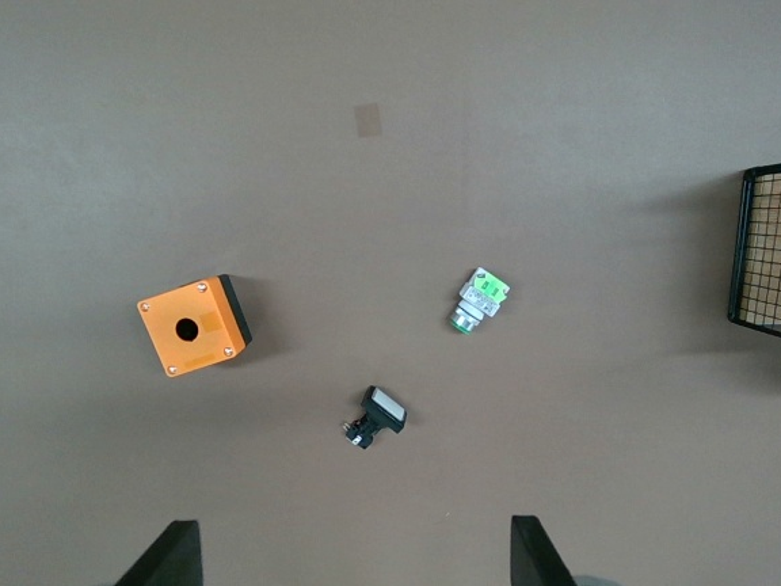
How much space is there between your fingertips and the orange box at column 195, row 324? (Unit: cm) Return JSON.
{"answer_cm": 37.4}
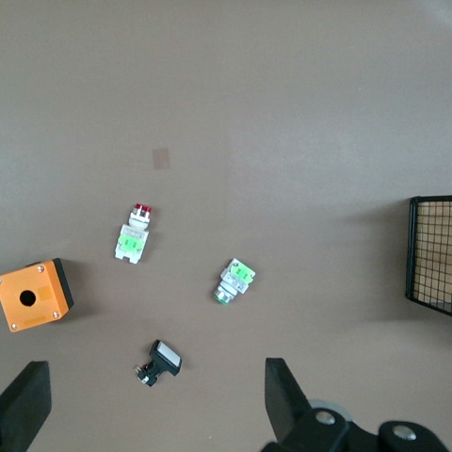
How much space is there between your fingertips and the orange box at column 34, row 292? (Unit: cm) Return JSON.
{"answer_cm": 36.0}
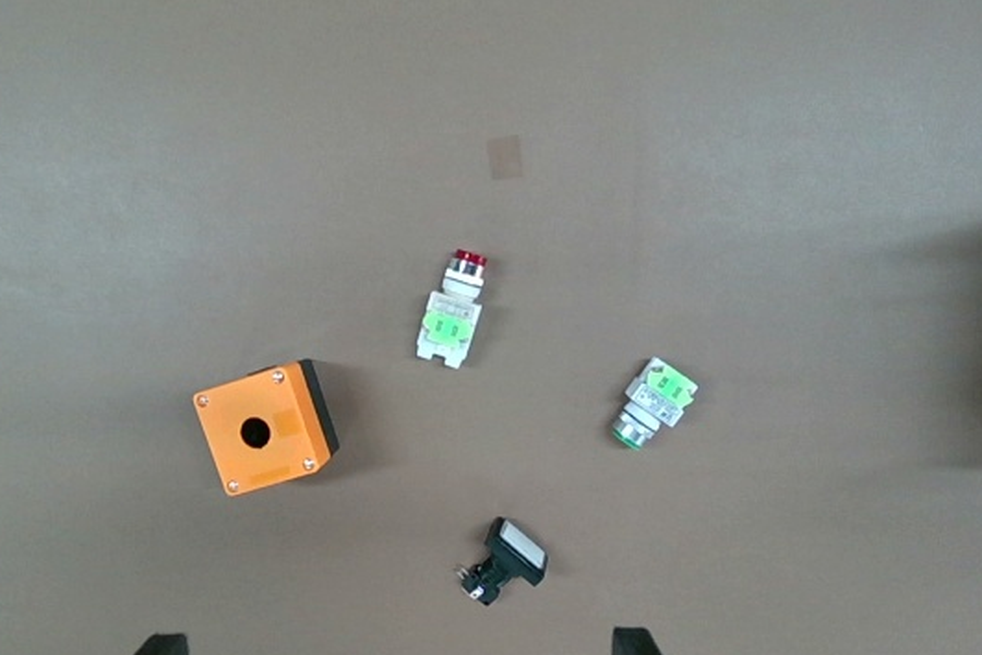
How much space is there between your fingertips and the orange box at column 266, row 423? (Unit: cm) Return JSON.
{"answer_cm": 34.7}
